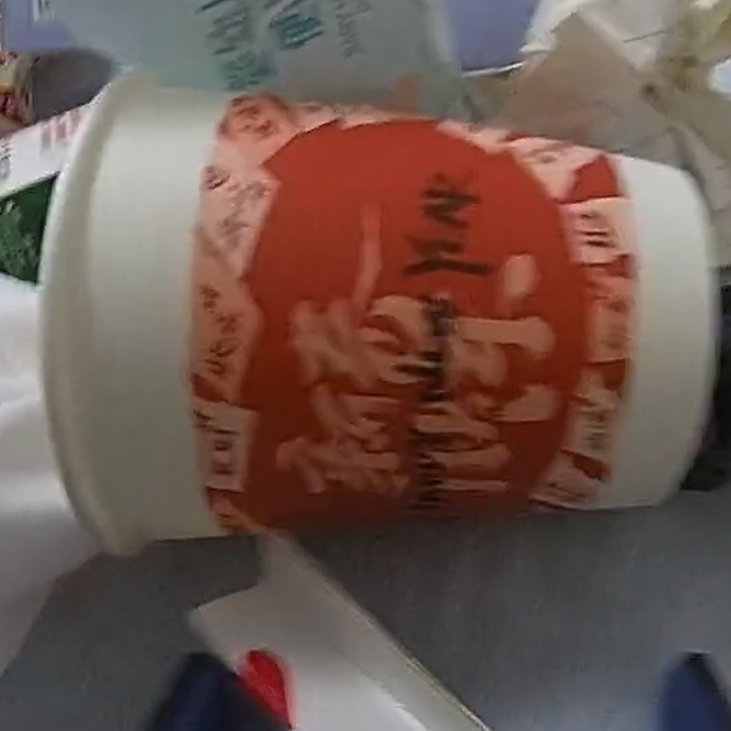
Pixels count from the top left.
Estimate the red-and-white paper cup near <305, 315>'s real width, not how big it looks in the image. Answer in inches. around 2.1 in
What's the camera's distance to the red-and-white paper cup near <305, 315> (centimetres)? around 9.4 cm
